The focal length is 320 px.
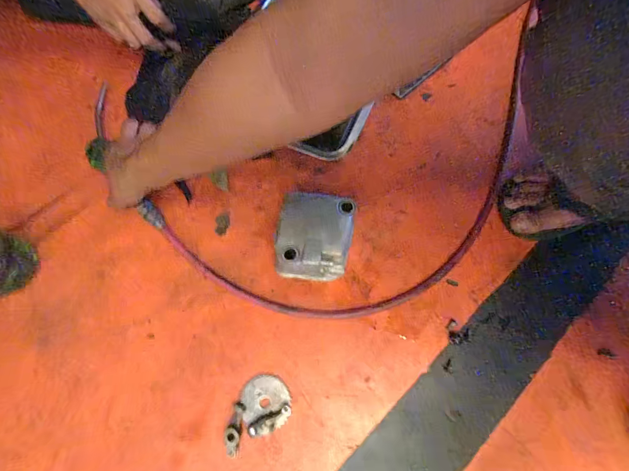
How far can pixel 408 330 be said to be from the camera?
16.31 inches

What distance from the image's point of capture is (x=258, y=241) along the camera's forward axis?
0.464 metres

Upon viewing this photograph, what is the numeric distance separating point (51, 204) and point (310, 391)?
47.7 cm

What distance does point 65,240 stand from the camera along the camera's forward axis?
1.536 ft

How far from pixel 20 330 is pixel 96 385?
0.135 meters

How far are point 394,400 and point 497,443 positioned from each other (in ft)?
0.417

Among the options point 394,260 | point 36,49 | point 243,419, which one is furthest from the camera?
point 36,49

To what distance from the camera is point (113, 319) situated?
1.415 ft

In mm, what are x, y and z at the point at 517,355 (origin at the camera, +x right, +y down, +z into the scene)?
(260, 154, 412)

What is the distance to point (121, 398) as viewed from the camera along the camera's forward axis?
39.4 centimetres

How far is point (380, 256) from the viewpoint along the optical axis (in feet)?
1.477

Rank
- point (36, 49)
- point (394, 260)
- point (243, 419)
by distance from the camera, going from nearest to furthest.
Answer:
point (243, 419) < point (394, 260) < point (36, 49)

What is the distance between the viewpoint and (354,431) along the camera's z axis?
37.8 cm

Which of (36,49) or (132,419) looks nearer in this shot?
(132,419)

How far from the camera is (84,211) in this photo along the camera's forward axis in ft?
1.587

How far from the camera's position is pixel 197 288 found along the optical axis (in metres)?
0.447

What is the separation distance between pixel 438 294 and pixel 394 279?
0.060m

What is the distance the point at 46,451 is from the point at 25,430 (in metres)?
0.039

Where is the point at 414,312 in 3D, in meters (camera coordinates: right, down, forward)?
(0.132, 0.101, 0.422)

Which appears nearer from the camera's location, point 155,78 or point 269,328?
point 269,328

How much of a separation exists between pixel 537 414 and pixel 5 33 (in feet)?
2.983

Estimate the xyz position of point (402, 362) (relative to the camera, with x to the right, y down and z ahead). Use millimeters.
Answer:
(110, 160, 402)

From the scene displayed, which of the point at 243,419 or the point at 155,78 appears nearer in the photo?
the point at 243,419
